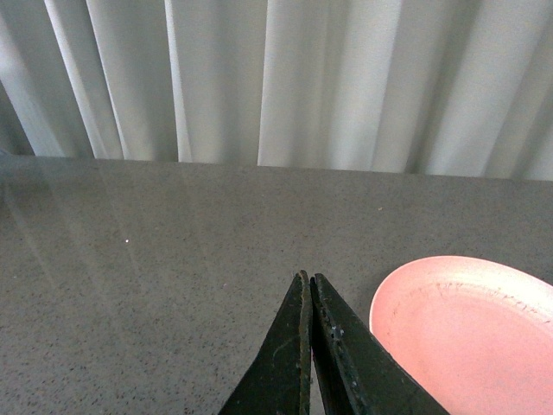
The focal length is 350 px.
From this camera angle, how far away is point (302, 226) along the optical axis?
499 millimetres

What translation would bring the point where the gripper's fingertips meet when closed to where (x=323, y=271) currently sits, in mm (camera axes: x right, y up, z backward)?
(48, -50, -315)

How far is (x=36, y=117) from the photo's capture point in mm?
638

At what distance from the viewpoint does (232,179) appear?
2.062 feet

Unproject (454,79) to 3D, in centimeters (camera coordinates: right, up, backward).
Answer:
(28.1, 20.8, -53.7)

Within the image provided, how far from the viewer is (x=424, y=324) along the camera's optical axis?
347 mm

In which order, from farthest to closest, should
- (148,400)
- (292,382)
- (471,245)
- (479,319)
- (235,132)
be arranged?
1. (235,132)
2. (471,245)
3. (479,319)
4. (148,400)
5. (292,382)

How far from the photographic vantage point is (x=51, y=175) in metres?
0.64

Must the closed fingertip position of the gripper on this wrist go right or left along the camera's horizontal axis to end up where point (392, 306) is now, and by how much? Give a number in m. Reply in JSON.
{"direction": "right", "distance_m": 0.112}

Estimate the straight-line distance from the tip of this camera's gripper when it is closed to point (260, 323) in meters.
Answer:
0.27

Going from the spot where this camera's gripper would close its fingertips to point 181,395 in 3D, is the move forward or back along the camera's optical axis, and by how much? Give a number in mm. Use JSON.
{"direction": "forward", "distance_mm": 188}

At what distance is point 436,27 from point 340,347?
556 mm

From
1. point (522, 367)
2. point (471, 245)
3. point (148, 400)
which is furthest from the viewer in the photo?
point (471, 245)

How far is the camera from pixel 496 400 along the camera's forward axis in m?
0.28

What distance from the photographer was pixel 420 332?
340 millimetres

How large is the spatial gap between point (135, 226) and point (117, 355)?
0.22m

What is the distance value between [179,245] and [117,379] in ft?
0.63

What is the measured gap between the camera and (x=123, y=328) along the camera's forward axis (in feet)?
1.15

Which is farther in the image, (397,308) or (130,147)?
(130,147)

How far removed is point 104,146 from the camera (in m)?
0.66

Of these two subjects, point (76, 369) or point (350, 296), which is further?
point (350, 296)

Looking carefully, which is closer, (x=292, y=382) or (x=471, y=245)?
(x=292, y=382)

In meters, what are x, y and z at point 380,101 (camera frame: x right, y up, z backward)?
(0.167, 0.177, -0.547)

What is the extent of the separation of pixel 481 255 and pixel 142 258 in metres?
0.44

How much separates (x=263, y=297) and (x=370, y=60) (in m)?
0.38

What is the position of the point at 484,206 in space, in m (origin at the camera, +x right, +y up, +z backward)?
(0.330, 0.010, -0.543)

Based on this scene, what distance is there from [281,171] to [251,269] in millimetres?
276
